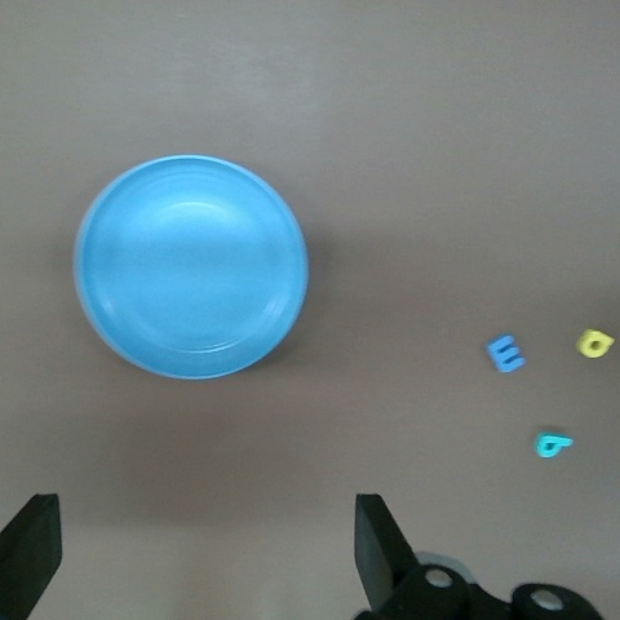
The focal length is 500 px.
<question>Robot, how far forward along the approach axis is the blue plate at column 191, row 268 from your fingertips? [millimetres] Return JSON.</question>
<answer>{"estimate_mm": 294}</answer>
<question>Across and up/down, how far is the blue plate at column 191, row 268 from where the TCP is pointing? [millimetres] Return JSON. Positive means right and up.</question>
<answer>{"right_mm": -34, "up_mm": 80}</answer>
